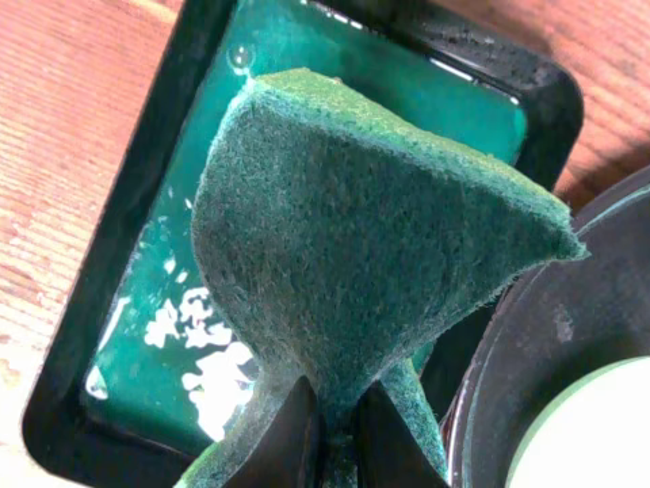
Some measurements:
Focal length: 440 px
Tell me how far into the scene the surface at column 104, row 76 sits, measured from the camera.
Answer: Approximately 22.8 cm.
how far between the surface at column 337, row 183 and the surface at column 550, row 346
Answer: Approximately 22.1 cm.
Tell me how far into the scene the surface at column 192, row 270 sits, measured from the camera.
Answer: Approximately 23.9 cm.
